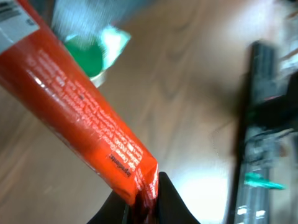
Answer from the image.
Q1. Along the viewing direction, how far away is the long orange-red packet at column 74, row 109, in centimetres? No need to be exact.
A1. 6cm

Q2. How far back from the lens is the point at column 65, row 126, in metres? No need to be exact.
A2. 0.06m

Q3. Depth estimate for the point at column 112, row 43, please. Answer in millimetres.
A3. 394mm

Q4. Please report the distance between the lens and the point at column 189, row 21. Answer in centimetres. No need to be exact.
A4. 49cm

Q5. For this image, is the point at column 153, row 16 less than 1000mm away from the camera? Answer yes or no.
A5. yes

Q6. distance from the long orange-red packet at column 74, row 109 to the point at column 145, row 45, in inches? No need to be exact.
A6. 16in

